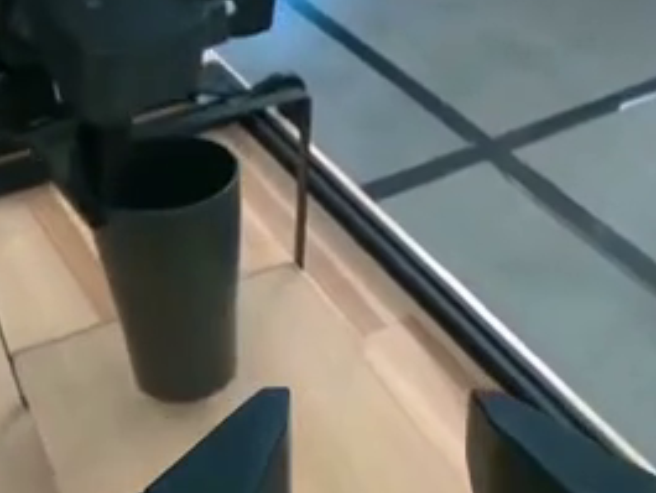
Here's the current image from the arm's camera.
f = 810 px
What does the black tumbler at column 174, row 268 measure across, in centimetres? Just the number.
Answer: 6.9
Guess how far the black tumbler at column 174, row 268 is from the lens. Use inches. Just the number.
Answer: 15.9
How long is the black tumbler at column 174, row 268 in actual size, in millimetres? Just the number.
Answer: 152
